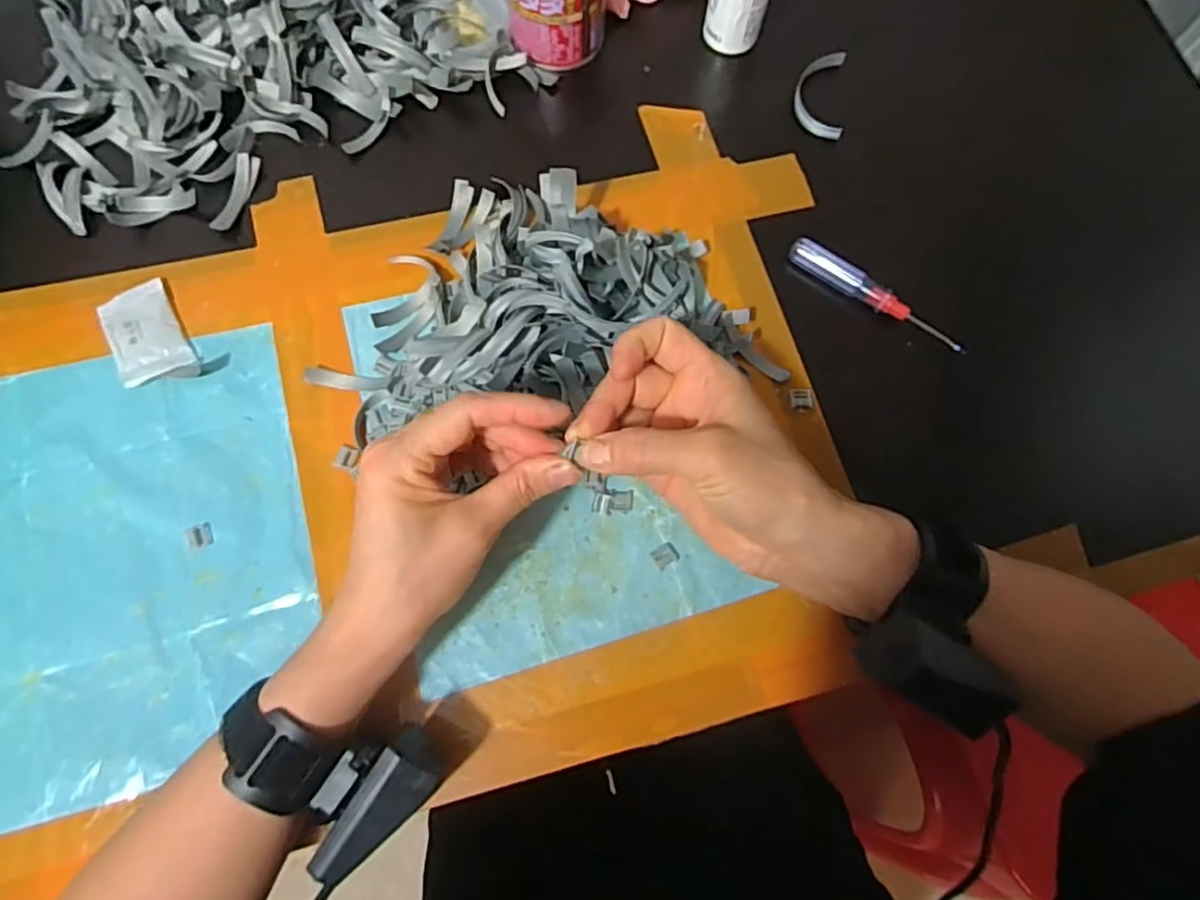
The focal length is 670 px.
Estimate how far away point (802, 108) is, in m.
0.459
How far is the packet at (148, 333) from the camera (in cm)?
39.7
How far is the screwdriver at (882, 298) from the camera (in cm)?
41.5
